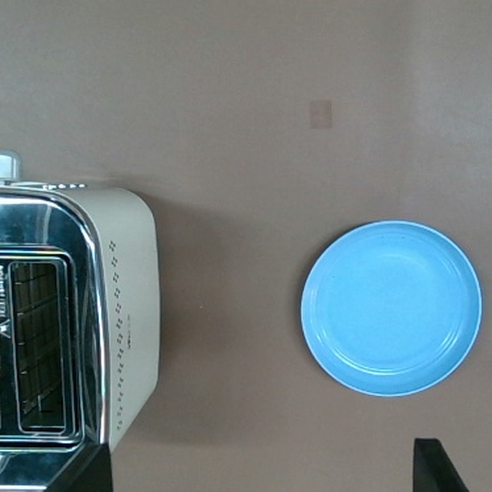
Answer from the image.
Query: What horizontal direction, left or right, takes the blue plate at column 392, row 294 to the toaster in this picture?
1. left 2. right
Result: 1. left
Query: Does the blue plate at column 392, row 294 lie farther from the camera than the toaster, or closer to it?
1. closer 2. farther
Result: 2. farther
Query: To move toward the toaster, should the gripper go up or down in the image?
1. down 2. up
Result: 2. up
